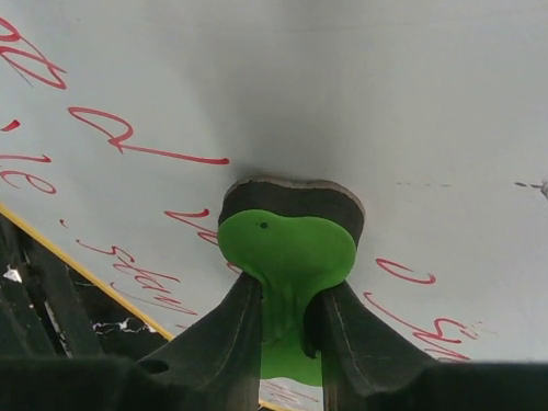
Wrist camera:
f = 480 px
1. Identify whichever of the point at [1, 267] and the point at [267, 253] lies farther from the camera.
The point at [1, 267]
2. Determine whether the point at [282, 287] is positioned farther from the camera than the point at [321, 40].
Yes
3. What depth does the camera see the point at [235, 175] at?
Approx. 13.9 cm
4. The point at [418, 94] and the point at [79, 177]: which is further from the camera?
The point at [79, 177]
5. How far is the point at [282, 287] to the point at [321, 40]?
Approx. 6.3 cm
